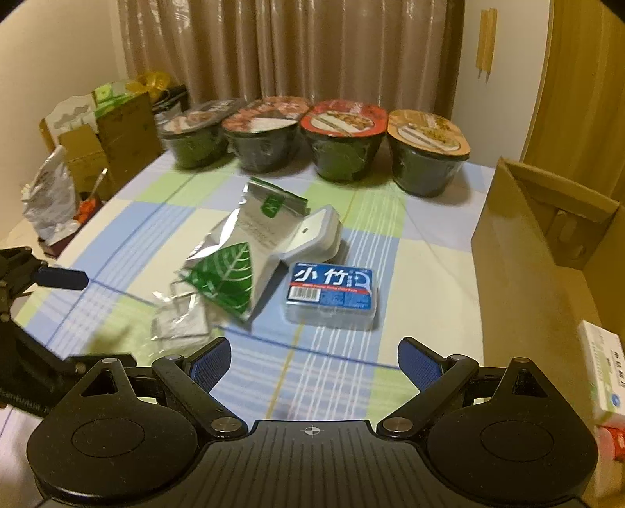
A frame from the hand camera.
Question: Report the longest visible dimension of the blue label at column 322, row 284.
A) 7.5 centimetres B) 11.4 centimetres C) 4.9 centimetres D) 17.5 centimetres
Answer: A) 7.5 centimetres

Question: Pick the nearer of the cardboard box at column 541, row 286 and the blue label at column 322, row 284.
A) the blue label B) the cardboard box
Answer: B) the cardboard box

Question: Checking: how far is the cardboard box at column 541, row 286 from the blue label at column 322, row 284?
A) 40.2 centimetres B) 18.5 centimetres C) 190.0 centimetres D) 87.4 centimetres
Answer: B) 18.5 centimetres

